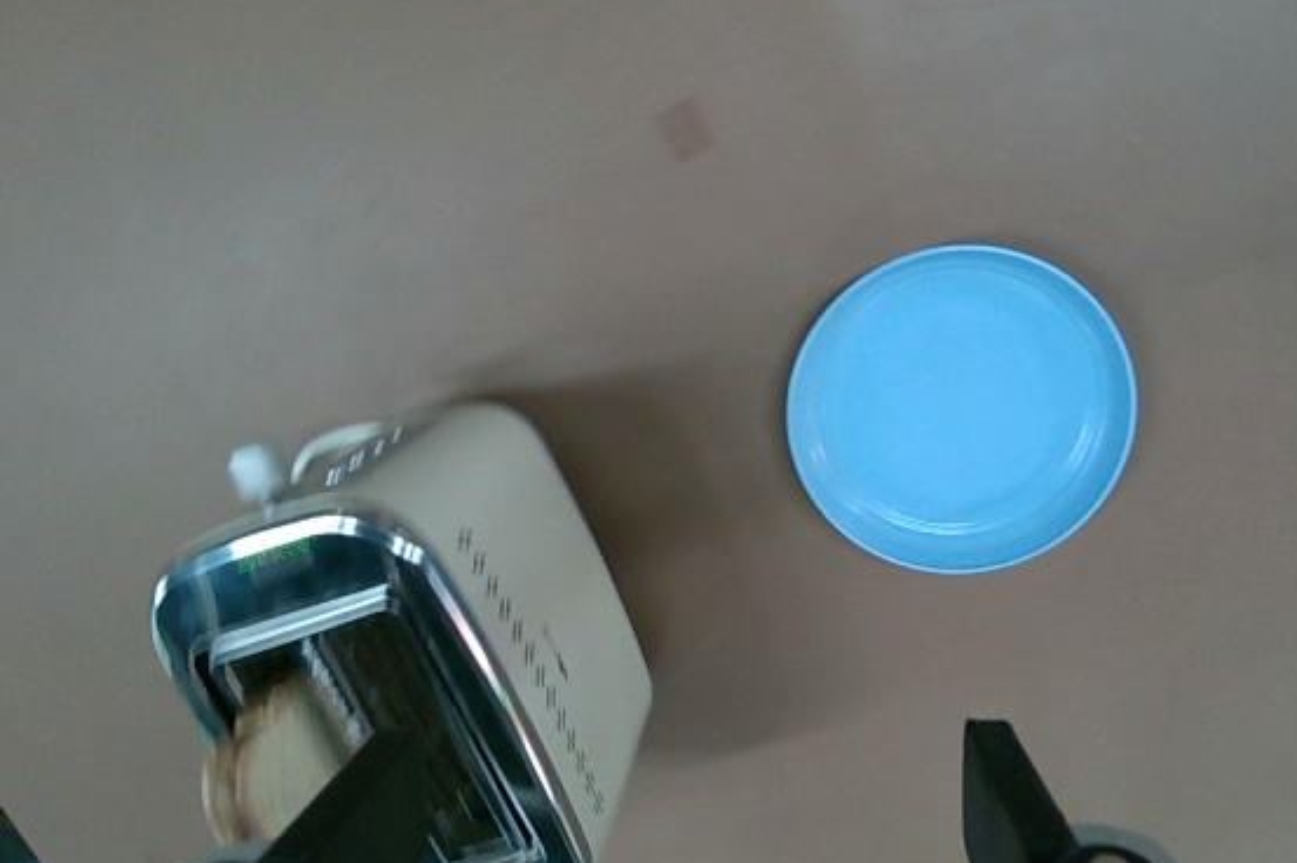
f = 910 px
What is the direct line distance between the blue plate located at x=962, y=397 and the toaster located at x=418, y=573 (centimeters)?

~31.4 centimetres

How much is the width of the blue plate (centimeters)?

~20.1 centimetres

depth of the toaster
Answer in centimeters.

~40.1 centimetres

